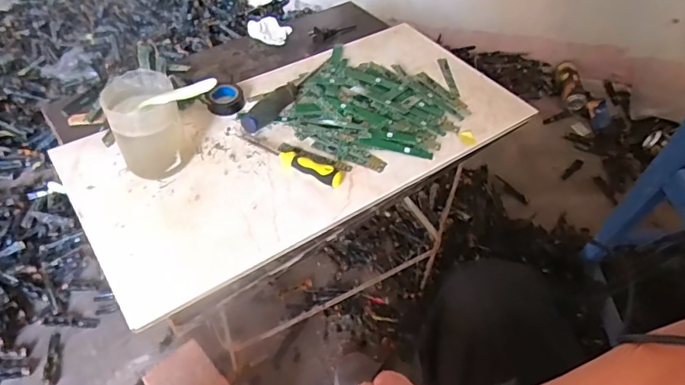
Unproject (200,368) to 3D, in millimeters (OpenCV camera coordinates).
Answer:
(-226, 281, 776)

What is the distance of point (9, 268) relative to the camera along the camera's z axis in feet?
3.056

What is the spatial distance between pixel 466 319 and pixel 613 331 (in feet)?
1.636

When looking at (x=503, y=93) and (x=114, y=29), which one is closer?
(x=503, y=93)

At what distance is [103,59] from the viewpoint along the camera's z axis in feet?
4.447

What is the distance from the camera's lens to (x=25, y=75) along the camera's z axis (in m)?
1.315

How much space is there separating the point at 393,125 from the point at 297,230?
203mm

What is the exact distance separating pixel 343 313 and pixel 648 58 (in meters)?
0.987

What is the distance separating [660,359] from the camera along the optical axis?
25.6cm

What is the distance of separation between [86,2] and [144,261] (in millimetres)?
1331

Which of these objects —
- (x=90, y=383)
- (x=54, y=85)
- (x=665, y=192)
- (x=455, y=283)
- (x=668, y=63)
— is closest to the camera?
(x=455, y=283)

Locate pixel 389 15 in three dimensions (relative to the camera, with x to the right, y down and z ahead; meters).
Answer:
(0.136, -0.513, 1.411)

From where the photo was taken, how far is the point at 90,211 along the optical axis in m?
0.532

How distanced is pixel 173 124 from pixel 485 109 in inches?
16.32

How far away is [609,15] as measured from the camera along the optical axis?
124.5 cm

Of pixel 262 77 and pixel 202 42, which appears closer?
pixel 262 77

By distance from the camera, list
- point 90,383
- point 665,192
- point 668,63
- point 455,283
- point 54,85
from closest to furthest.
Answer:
point 455,283, point 665,192, point 90,383, point 668,63, point 54,85

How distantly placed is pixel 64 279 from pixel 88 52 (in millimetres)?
717

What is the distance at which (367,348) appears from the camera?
2.932 feet

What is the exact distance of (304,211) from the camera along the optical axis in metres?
0.554

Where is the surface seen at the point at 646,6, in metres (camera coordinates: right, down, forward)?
(0.737, -0.451, 1.180)

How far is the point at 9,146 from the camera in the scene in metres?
1.145
